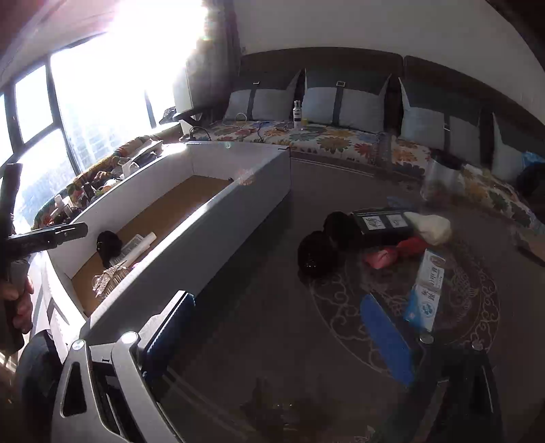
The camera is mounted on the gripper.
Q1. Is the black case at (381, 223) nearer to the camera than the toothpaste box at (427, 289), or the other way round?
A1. toothpaste box

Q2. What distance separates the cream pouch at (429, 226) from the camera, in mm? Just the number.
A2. 284

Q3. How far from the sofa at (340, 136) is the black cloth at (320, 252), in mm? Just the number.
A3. 926

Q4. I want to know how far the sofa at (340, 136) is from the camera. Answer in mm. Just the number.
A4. 977

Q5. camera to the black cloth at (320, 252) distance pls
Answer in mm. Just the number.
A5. 273

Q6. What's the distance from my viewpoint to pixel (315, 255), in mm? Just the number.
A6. 273

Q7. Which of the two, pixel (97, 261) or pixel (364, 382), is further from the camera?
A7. pixel (97, 261)

